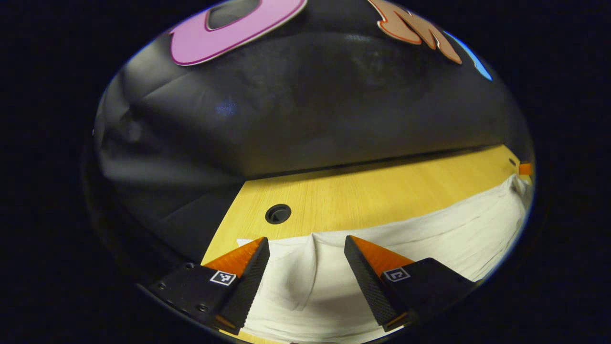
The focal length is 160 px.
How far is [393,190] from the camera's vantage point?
278 mm

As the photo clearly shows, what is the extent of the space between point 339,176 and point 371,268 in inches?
11.67

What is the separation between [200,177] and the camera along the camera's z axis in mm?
395

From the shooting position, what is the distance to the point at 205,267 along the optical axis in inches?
2.67

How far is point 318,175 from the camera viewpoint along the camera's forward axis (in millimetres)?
395

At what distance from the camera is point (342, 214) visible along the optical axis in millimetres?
274

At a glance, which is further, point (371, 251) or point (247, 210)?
point (247, 210)

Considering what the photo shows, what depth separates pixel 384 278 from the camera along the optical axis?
6.2cm

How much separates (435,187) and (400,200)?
0.10 m

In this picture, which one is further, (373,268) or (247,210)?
(247,210)

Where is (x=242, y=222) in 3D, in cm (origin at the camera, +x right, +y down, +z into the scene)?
(-15.1, 12.9, 32.7)

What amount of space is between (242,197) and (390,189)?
1.245 feet

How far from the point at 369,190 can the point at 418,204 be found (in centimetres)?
11.1

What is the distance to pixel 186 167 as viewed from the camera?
13.93 inches

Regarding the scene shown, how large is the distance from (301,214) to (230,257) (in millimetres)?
214

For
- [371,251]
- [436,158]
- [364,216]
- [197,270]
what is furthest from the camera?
[436,158]

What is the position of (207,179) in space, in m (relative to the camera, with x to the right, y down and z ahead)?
(-0.308, 0.019, 0.409)

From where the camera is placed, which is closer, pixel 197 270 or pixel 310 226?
pixel 197 270

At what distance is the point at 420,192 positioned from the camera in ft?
0.81

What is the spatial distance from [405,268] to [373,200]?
8.72 inches

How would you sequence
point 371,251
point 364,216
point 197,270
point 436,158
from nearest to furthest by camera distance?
point 197,270, point 371,251, point 364,216, point 436,158

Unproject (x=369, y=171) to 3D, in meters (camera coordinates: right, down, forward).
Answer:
(0.156, -0.008, 0.350)

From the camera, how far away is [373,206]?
26.4 cm
